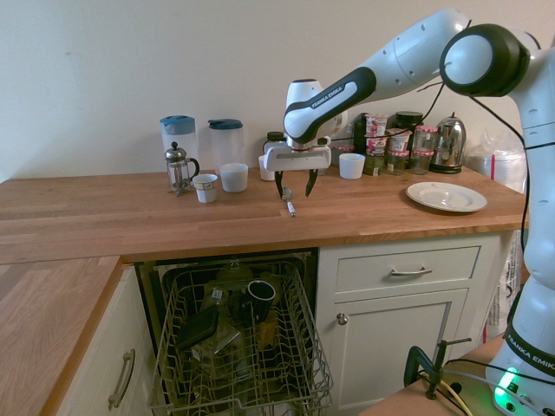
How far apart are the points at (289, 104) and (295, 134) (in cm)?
14.2
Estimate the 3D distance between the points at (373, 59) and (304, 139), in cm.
22.3
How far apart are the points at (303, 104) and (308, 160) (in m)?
0.248
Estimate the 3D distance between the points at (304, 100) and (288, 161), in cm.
18.3
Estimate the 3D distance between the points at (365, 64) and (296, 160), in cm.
36.7
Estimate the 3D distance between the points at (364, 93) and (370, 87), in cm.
1.6
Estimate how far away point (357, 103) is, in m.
0.718
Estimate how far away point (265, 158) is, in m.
0.982
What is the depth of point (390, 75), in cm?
66.9
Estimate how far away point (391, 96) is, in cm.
71.3
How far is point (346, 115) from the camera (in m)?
0.868
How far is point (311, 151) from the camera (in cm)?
99.4
